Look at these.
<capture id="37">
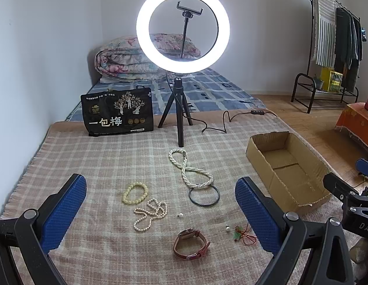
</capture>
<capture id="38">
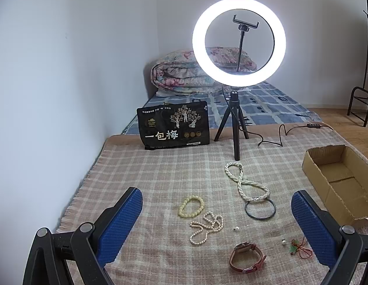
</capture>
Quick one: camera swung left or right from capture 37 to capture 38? left
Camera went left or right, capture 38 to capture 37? right
